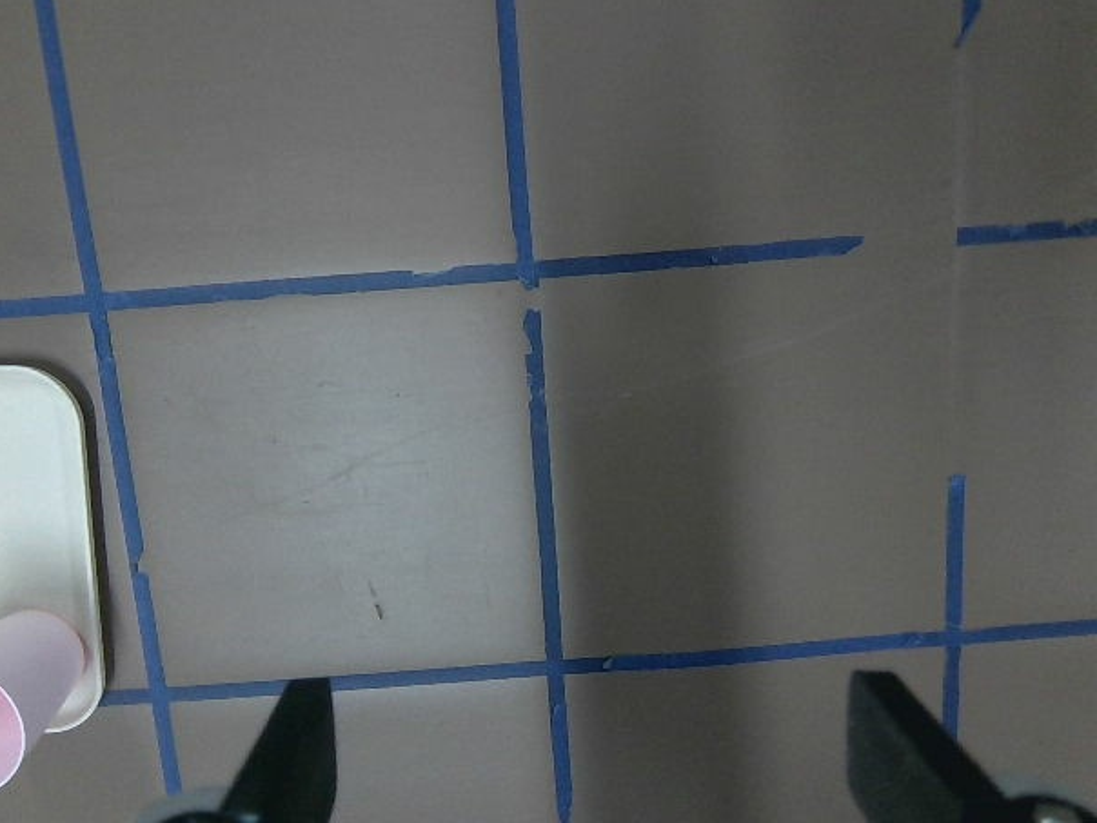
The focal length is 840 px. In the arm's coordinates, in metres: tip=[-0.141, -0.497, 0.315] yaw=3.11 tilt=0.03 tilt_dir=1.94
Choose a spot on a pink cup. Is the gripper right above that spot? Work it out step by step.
Pink cup: at (9, 676)
Spot straight below the gripper: (539, 410)
Offset right in the picture ≈ -0.274 m
Offset up in the picture ≈ -0.118 m
Picture right, in the arm's axes = (cos(yaw), sin(yaw)) = (cos(3.11), sin(3.11)) = (-1.000, 0.032)
Picture up, in the arm's axes = (-sin(yaw), cos(yaw)) = (-0.032, -1.000)
Move = offset right * picture right + offset up * picture up = -0.274 * (-1.000, 0.032) + (-0.118) * (-0.032, -1.000) = (0.278, 0.109) m
New position = tip + move = (-0.141, -0.497) + (0.278, 0.109) = (0.137, -0.388) m
Length of the move = sqrt(0.278^2 + 0.109^2) = 0.299 m
Lined up (within 0.02 m)? 0.299 >= 0.02, so no
